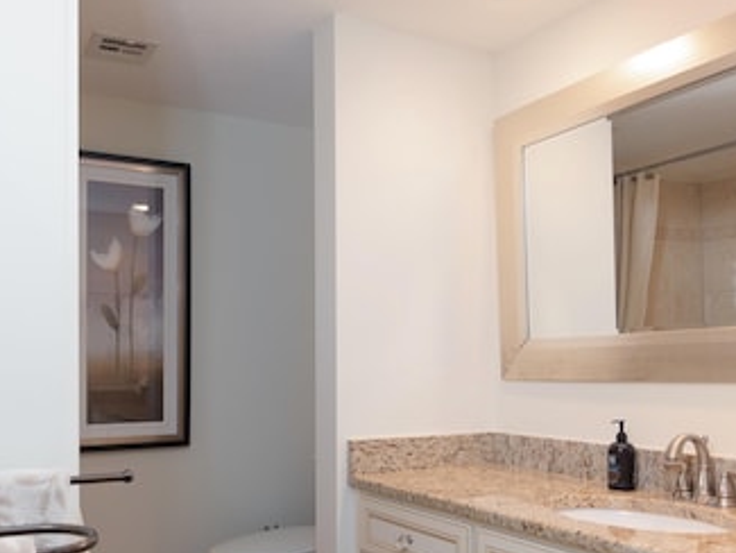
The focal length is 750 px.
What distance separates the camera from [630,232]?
2262mm

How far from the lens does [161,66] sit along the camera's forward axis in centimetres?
281

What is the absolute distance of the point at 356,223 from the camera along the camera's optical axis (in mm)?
2420

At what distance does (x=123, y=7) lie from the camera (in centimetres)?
232

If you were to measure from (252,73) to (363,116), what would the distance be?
689 millimetres

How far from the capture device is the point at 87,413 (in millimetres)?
2955

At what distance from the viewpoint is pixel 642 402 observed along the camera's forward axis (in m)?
2.18

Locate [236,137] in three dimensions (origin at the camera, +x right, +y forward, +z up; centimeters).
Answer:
(-61, 343, 64)

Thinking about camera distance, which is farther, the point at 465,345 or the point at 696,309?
the point at 465,345

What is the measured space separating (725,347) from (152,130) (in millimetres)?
2368

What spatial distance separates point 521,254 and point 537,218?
13 cm

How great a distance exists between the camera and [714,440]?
78.1 inches

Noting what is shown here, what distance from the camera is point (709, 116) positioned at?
6.70 feet

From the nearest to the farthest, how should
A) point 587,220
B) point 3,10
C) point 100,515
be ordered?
point 3,10 → point 587,220 → point 100,515

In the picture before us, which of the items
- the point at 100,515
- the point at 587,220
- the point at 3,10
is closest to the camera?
the point at 3,10

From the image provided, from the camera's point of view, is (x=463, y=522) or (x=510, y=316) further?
(x=510, y=316)

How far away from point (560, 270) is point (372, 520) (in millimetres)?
980

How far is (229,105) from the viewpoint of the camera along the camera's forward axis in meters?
3.27

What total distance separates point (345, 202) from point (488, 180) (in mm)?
595

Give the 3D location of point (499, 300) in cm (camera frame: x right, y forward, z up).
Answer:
(46, 267, -8)

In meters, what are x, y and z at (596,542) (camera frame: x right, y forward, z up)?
(0.46, 1.56, -0.54)

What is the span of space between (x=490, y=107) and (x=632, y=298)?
91 centimetres
